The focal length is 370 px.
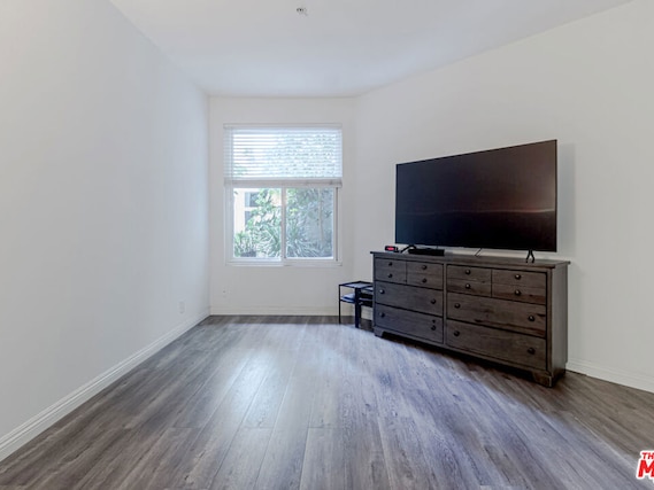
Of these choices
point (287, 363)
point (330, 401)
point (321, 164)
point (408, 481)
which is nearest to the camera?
point (408, 481)

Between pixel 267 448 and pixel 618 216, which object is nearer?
pixel 267 448

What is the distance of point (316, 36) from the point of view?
314cm

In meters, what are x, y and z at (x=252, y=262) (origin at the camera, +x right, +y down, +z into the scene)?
(-0.98, 0.23, 4.81)

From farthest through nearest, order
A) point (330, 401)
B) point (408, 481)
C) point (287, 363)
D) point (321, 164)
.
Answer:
point (321, 164) → point (287, 363) → point (330, 401) → point (408, 481)

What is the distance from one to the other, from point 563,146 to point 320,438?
2.86 meters

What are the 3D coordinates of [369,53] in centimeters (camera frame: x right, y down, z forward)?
(40, -181, 347)

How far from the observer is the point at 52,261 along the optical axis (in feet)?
6.99

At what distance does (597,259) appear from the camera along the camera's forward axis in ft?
9.24

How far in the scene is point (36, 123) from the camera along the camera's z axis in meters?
2.02

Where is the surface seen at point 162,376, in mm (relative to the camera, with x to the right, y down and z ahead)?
(-1257, 1011, 2793)

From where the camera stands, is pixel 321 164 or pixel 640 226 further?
pixel 321 164

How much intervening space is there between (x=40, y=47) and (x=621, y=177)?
3873 millimetres

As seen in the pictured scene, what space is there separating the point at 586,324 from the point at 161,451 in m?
3.08

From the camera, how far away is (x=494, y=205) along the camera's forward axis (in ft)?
10.1

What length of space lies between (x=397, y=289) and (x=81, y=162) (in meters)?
2.80

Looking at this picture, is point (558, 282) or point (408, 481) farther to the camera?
point (558, 282)

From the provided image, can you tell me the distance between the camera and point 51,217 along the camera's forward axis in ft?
6.96

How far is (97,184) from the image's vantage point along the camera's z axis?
2.52 metres

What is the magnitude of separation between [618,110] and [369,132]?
2439 mm

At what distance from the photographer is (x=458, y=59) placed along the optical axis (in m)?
3.61

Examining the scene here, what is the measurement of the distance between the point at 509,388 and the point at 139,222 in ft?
10.3

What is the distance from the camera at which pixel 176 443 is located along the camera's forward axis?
6.30 ft
